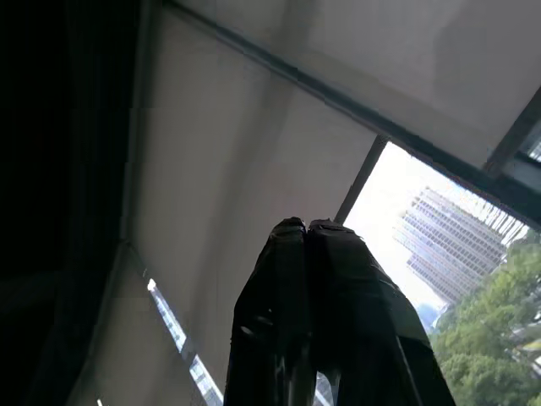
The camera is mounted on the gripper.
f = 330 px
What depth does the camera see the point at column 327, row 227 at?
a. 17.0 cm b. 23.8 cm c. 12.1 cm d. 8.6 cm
d
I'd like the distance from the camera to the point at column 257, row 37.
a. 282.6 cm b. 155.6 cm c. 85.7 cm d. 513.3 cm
c
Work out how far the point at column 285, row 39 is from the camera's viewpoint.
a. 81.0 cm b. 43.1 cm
a
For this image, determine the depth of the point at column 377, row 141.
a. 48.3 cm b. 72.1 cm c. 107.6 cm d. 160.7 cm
b
